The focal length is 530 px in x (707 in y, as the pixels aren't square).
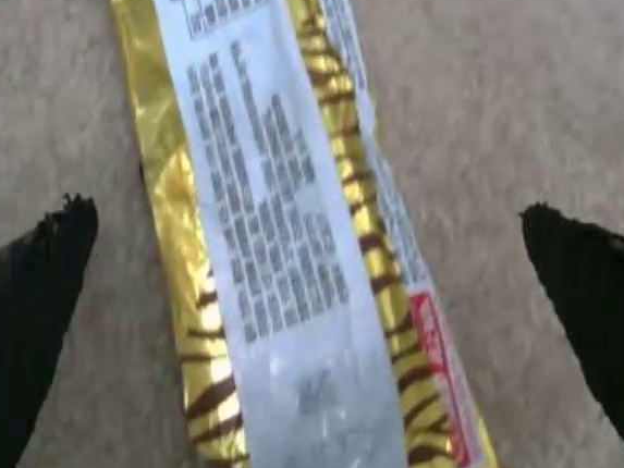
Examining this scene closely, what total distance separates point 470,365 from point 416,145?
0.051 meters

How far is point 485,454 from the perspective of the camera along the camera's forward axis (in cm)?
12.9

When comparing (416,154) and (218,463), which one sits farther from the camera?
(416,154)

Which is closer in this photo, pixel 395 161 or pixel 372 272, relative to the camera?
pixel 372 272

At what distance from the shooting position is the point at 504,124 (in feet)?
0.583

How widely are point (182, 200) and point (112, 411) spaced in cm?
4.0

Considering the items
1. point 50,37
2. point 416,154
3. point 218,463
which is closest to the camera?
point 218,463

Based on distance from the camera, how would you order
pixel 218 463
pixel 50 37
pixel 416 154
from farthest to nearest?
pixel 416 154 → pixel 50 37 → pixel 218 463

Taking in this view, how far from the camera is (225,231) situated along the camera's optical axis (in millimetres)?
128

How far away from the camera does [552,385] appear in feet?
0.498

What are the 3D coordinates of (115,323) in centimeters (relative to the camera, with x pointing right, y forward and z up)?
(-4.6, 11.9, -1.6)

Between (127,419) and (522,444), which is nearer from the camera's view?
(127,419)

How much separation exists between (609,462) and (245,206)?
11.1cm

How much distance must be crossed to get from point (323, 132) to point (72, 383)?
0.076 meters

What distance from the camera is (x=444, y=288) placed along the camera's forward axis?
15.0 centimetres

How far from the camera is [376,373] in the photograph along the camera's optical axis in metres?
0.124

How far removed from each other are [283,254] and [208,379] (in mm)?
28

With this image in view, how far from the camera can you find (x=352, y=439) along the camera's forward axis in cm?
11.9

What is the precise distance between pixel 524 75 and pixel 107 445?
159 mm

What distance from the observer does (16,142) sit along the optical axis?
124mm

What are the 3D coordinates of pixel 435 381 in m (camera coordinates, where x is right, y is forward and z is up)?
(0.029, 0.129, -0.026)

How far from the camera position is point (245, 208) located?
0.428ft

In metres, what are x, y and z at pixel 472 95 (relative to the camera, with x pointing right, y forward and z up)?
(0.052, 0.177, 0.034)
